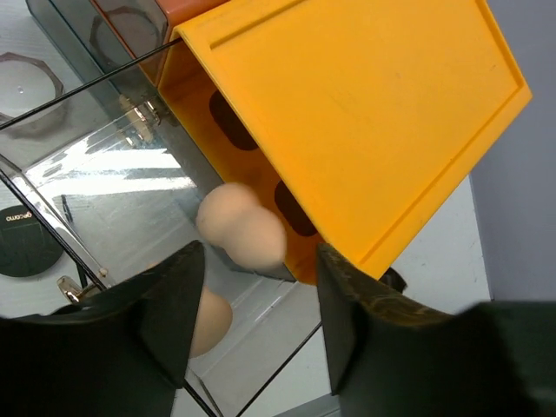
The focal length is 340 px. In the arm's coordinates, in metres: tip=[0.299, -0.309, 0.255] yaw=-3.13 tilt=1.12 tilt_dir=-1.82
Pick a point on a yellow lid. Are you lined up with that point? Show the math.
Yellow lid: pixel (371, 102)
Where the gripper would land if lowered straight down: (236, 252)
Offset right in the image ≈ 0.074 m
Offset up in the image ≈ 0.089 m
Image right, in the arm's axes = (cos(yaw), sin(yaw)) = (cos(-3.13), sin(-3.13)) = (-1.000, -0.012)
Image up, in the arm's axes = (-sin(yaw), cos(yaw)) = (0.012, -1.000)
Move = offset right · image right + offset up · image up = 0.074 · (-1.000, -0.012) + 0.089 · (0.012, -1.000) = (-0.073, -0.090) m
Goal = tip + move = (0.299, -0.309) + (-0.073, -0.090) = (0.226, -0.399) m
Length of the move = √((-0.073)² + (-0.090)²) = 0.116 m
Lined up (within 0.02 m)? 0.116 ≥ 0.02, so no
